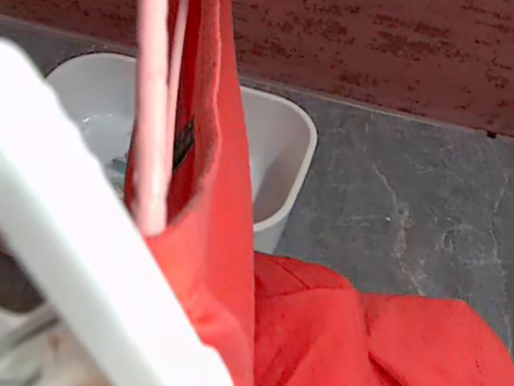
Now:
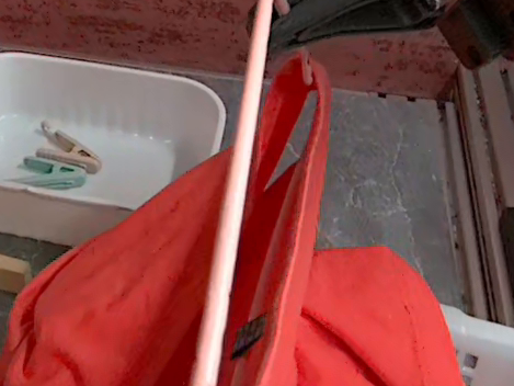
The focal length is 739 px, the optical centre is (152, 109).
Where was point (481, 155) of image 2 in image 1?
out of view
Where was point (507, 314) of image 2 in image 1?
out of view
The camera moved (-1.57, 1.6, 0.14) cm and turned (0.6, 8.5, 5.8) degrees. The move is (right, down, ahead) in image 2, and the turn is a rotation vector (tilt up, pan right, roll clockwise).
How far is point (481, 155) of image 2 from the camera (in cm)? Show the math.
Same point in image 1: out of view, so can't triangulate
Estimated depth ≈ 68.0 cm
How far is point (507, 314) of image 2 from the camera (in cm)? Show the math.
Same point in image 1: out of view, so can't triangulate
Estimated depth ≈ 53.6 cm
